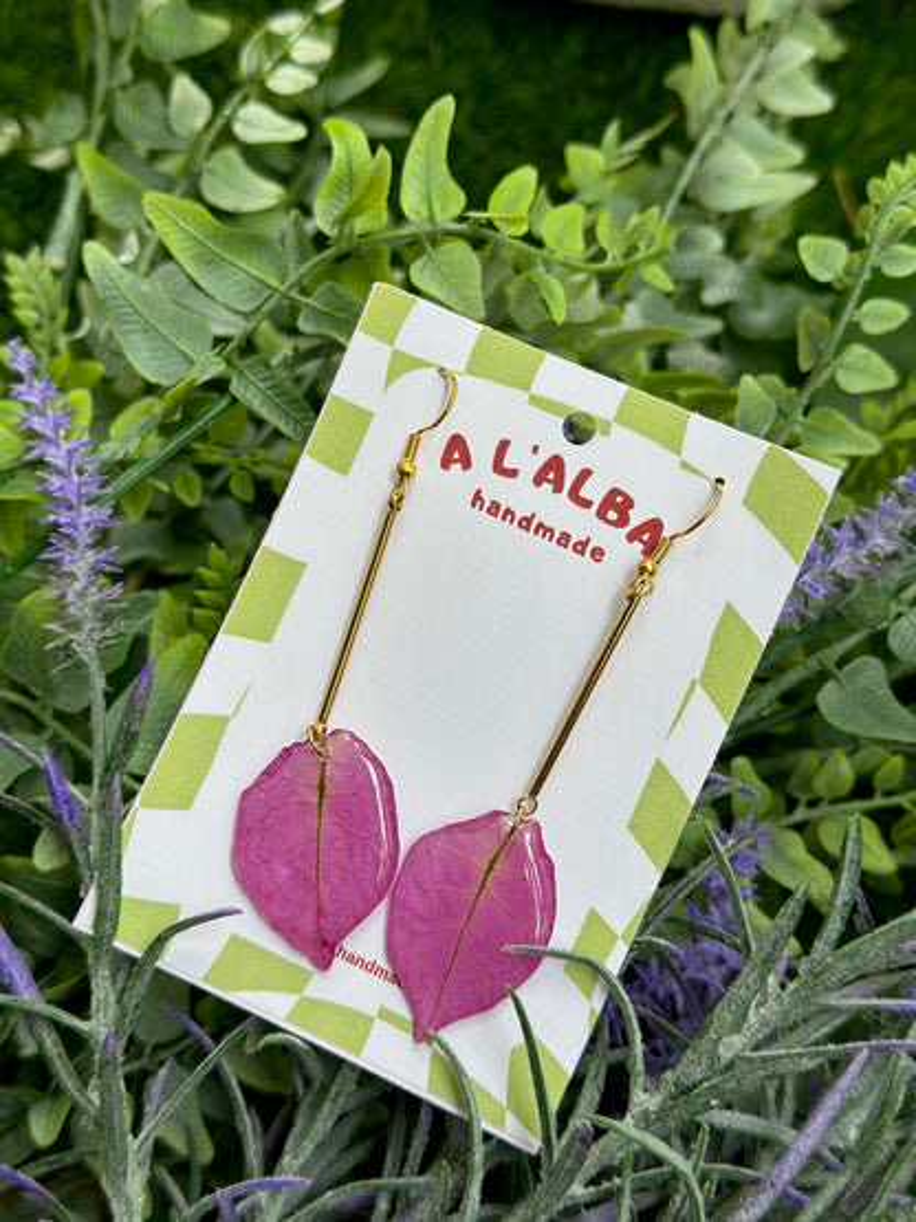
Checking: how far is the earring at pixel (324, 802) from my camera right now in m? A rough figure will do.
Looks like 0.25 m.
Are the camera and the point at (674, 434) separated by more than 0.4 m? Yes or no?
No.
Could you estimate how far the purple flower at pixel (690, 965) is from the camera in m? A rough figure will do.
Close to 0.26 m.
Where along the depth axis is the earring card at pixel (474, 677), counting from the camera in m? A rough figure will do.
Depth: 0.25 m.
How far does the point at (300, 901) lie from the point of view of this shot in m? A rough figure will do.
0.25 m.
